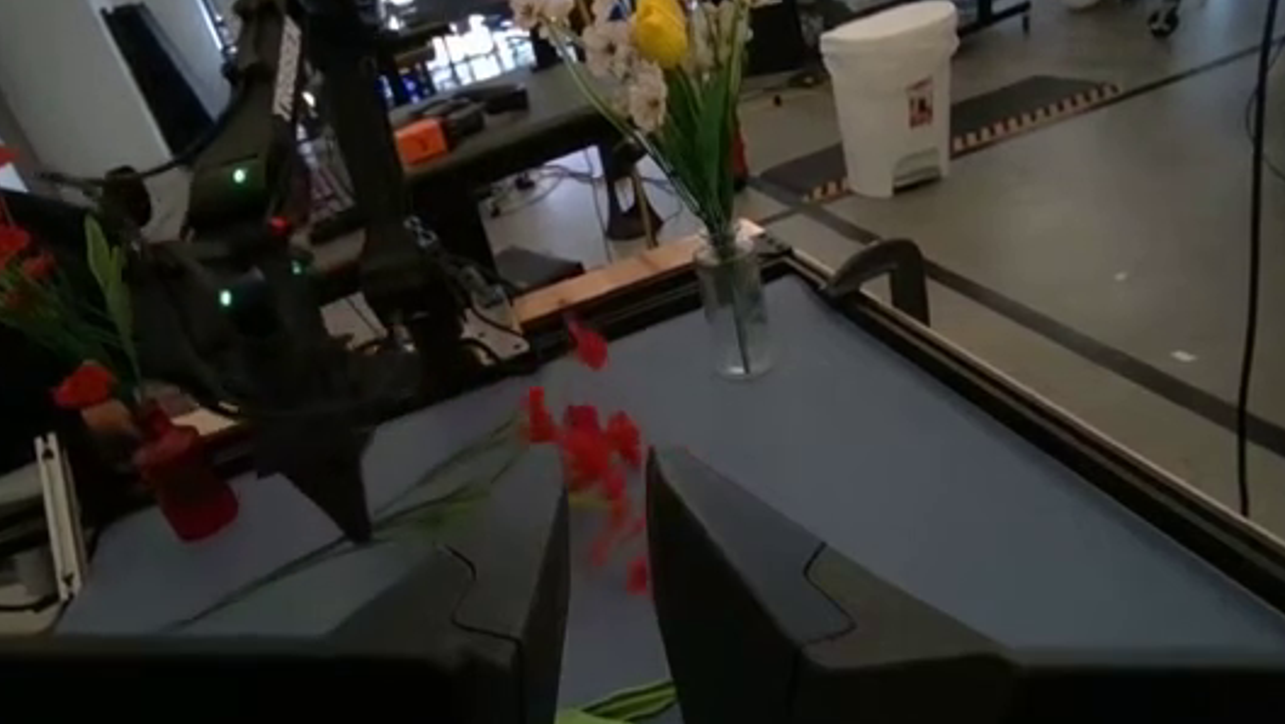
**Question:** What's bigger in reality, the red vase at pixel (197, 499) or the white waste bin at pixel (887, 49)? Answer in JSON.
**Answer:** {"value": "white waste bin"}

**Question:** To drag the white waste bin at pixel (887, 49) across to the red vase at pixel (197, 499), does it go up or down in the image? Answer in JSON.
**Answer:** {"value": "down"}

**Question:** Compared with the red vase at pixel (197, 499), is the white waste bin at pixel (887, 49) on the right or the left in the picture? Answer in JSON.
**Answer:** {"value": "right"}

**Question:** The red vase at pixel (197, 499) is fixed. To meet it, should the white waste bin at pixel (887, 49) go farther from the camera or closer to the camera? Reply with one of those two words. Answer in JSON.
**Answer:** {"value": "closer"}

